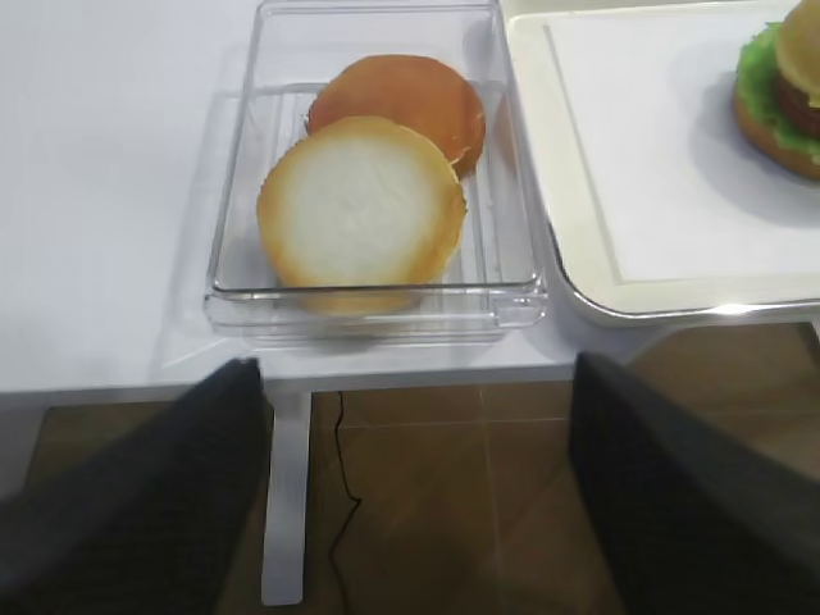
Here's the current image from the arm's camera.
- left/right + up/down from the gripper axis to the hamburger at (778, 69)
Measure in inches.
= right: 8; up: 2
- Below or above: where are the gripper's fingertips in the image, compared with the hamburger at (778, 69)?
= below
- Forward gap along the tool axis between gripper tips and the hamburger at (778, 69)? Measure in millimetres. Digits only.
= 251
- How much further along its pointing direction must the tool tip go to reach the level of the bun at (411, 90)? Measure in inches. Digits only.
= 10
